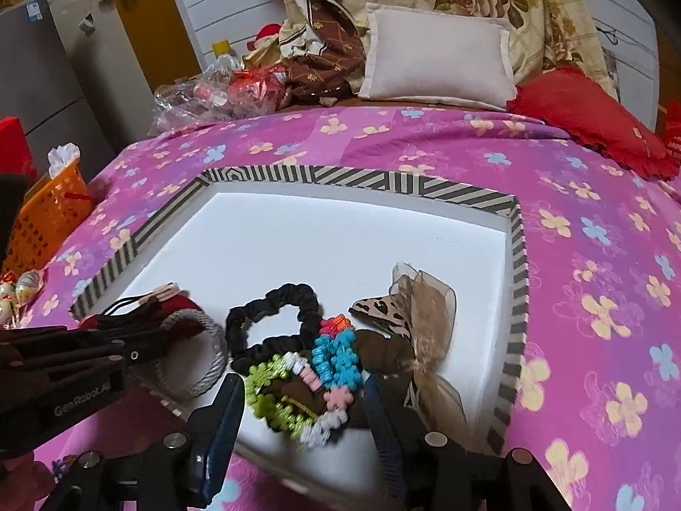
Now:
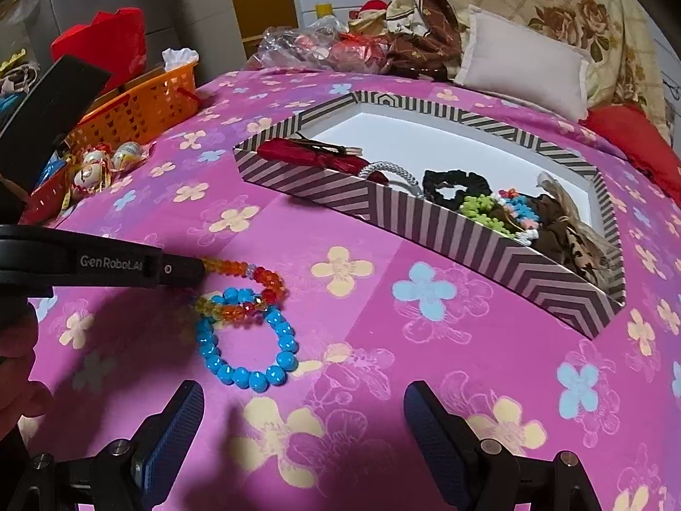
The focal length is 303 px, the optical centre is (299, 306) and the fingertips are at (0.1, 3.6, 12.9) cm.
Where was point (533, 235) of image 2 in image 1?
[337, 421]
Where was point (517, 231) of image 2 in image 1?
[309, 420]
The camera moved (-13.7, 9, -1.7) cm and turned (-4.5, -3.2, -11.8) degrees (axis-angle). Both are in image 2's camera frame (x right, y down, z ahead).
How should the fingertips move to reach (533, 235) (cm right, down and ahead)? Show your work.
Same point in image 1: (337, 421)
Lens distortion: too large to triangulate
Depth by eye ≈ 14.6 cm
Right of the camera ≈ 15.0 cm
Down from the camera ≈ -4.5 cm
From the fingertips = (right, down, depth) - fingertips = (15.0, -4.5, 14.6) - (0.1, 3.6, 12.9) = (14.9, -8.1, 1.7) cm
If I closed now, would that point be between the fingertips? no
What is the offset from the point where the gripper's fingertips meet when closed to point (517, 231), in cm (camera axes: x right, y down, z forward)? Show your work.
Same point in image 1: (309, 420)
Lens distortion: too large to triangulate
Depth by eye ≈ 15.7 cm
Right of the camera ≈ 14.4 cm
Down from the camera ≈ -4.9 cm
From the fingertips = (right, down, depth) - fingertips = (14.4, -4.9, 15.7) - (0.1, 3.6, 12.9) = (14.3, -8.5, 2.8) cm
If I closed now, would that point be between the fingertips? no
